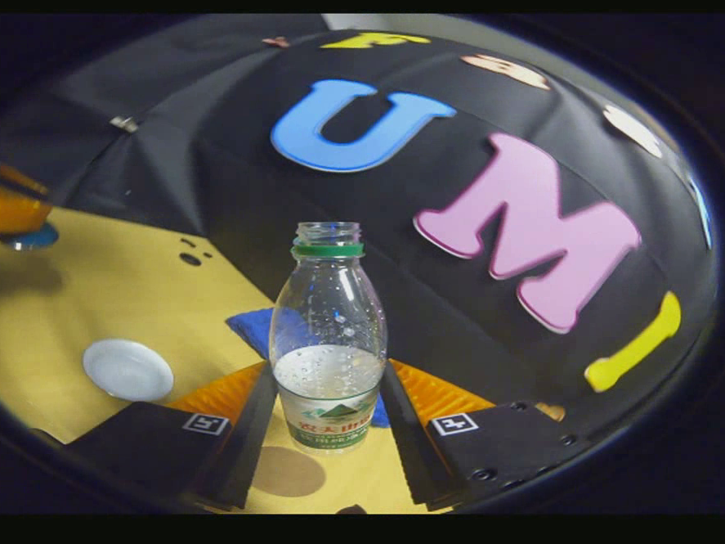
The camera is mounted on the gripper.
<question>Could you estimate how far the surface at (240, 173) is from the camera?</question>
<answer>0.625 m</answer>
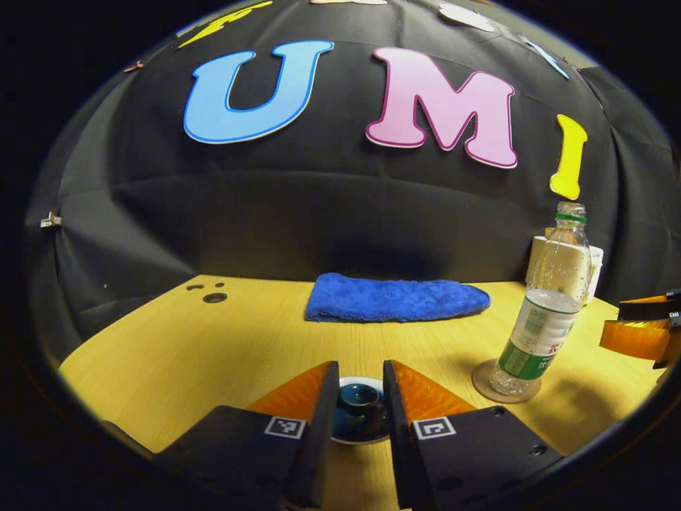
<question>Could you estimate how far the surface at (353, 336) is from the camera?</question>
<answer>0.314 m</answer>
